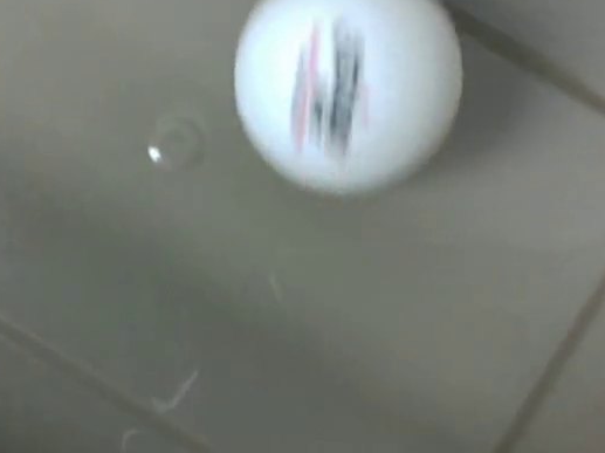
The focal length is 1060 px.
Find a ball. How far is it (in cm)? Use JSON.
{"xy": [350, 55], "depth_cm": 16.5}
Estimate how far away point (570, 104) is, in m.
0.209
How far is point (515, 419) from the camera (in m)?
0.210
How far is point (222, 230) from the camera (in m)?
0.211
